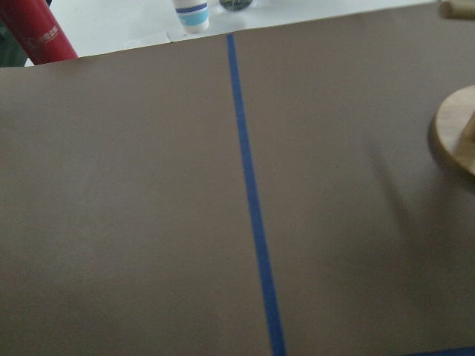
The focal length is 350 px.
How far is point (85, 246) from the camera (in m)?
0.302
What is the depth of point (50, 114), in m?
0.405
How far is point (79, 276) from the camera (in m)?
0.287
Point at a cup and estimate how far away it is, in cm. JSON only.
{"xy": [191, 11], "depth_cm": 54.3}
